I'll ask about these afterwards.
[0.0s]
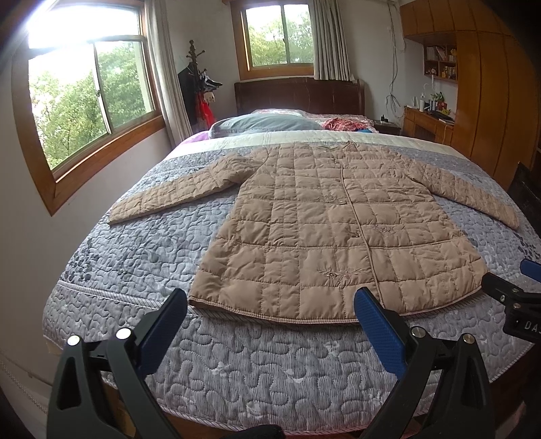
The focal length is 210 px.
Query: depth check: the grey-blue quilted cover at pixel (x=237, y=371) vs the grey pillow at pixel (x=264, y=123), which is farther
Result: the grey pillow
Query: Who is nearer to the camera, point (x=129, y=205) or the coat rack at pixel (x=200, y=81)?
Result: point (x=129, y=205)
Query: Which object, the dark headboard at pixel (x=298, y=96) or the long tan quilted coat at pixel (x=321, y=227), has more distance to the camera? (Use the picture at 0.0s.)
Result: the dark headboard
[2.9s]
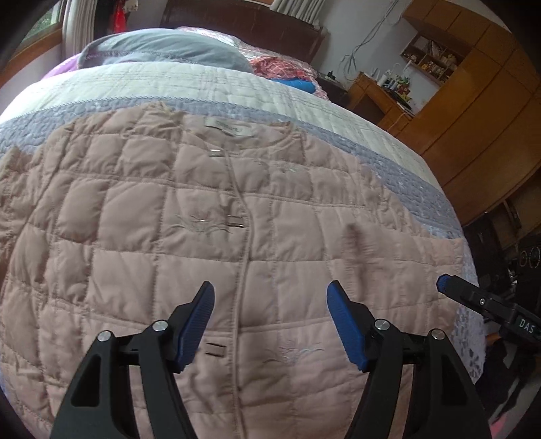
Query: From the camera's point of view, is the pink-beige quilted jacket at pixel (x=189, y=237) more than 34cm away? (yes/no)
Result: no
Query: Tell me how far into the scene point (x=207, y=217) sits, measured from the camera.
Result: 16.4cm
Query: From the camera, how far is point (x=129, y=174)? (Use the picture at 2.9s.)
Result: 14.9cm
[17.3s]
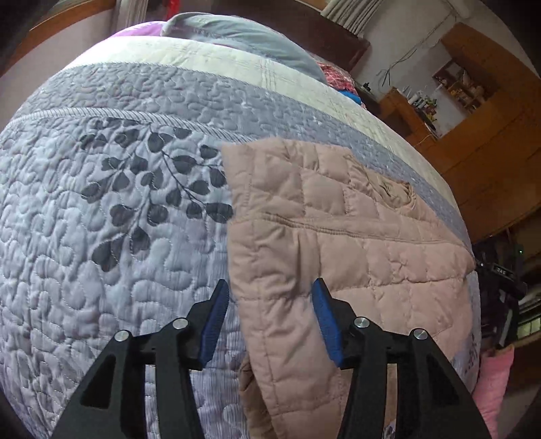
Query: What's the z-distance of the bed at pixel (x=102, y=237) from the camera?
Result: 12.4cm
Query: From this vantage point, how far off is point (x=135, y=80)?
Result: 19.2cm
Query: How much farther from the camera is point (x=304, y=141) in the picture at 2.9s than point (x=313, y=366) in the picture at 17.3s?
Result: 16.4cm
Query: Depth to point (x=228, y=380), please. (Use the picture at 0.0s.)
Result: 18.9cm
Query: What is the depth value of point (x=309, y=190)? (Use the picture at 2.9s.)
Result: 22.5cm
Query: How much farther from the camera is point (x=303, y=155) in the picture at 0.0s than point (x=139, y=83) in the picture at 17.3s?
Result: 38.4cm
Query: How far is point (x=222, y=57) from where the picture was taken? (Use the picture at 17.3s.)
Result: 31.5cm
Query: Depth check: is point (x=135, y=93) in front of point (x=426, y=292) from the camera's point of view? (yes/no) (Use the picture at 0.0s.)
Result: no
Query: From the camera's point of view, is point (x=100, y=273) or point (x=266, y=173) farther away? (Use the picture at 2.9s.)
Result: point (x=266, y=173)
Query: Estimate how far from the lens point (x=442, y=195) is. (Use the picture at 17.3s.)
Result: 55.6cm
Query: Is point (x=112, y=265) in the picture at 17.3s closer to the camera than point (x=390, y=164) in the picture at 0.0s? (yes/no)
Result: yes
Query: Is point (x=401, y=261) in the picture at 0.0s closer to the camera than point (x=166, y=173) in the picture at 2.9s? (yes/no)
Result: no
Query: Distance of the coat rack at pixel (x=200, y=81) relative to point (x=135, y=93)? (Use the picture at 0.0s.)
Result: 78.3cm
